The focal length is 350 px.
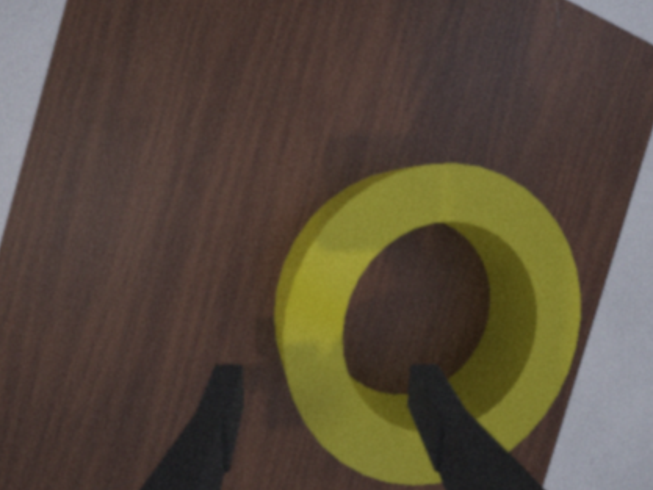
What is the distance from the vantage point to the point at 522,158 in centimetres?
15.4

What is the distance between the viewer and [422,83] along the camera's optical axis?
0.451ft

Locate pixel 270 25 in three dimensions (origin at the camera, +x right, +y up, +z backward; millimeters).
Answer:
(-20, 79, -119)

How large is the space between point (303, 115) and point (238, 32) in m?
0.036

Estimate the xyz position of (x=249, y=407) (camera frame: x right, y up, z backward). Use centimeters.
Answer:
(-3.0, -6.3, -13.7)

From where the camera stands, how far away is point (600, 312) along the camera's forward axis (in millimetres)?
177

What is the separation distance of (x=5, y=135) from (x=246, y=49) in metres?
0.084

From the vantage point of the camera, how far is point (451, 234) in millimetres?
150

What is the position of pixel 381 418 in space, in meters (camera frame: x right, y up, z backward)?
(0.018, -0.060, -0.125)

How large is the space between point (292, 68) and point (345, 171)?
4.3cm

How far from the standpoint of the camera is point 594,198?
0.548 feet

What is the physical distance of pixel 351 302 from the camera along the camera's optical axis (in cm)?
14.2

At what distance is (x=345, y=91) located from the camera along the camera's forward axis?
13.0 cm

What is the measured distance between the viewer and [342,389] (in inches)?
4.70

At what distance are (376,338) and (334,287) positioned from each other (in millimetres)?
46

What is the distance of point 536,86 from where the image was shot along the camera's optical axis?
15.1cm
